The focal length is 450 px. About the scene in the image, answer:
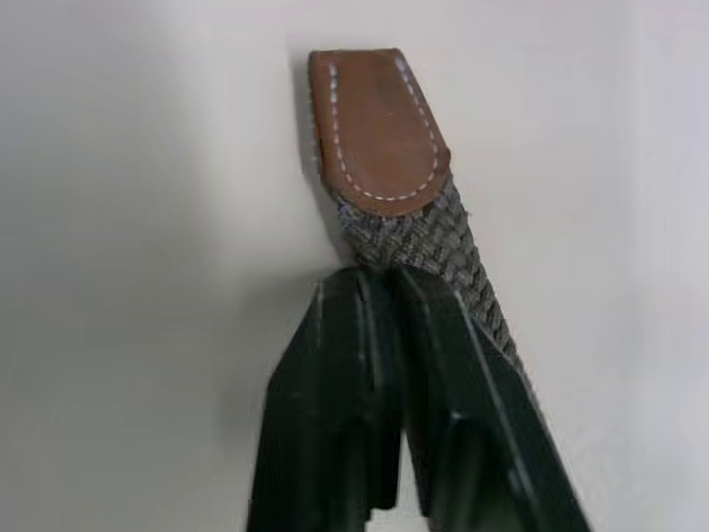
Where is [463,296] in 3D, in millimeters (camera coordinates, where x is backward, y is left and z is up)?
(-99, -24, -7)

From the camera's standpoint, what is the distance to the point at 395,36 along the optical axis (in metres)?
0.096

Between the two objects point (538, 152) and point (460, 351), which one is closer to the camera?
point (460, 351)

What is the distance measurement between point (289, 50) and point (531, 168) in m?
0.060

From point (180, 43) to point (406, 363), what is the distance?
0.076 meters

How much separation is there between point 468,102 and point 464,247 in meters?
0.032

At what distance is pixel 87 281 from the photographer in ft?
0.277

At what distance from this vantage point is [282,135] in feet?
0.300

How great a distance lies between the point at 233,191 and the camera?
90 millimetres

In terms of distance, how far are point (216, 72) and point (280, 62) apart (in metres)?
0.013

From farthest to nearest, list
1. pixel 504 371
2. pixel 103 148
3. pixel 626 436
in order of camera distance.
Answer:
pixel 626 436 > pixel 103 148 > pixel 504 371

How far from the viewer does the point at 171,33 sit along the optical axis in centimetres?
8.7

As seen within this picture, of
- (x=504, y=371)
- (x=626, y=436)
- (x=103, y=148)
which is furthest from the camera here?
(x=626, y=436)

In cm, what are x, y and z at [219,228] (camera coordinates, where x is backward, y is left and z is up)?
(-8.9, 2.7, 0.8)

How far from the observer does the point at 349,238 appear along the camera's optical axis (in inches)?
3.72

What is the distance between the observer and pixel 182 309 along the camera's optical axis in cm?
8.8

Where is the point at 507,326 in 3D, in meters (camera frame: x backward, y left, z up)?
(-0.101, -0.035, -0.014)

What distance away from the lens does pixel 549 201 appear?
103mm

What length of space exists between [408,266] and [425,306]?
0.83 inches

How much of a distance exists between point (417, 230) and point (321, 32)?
0.047 metres

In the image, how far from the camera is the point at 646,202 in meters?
0.113

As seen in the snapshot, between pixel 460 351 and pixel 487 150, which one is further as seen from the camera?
pixel 487 150
